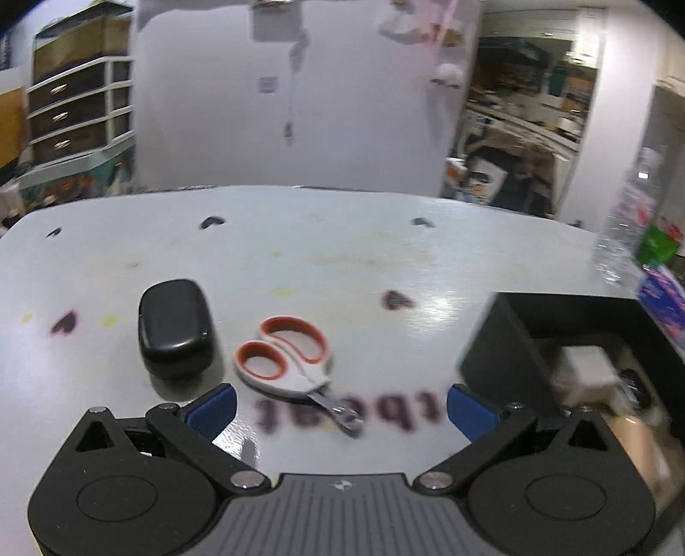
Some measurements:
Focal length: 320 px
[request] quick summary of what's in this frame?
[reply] A black gripper with blue pads faces a white table holding orange-and-white-handled scissors, a rounded black object and an open black box with items in it, with a room in the background.
[request] Need depth of the black box at pixel (505, 341) from the camera. Tell me briefly.
[reply] Maybe 161 mm.
[request] Determine whether the white table at pixel (342, 256) is positioned farther from the camera than the black case at pixel (175, 326).
[reply] Yep.
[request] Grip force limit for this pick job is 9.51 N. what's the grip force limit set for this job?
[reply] The grip force limit is 9.51 N.
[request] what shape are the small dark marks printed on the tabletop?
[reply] Mostly heart-shaped
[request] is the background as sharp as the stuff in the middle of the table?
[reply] No, the background is noticeably blurrier.
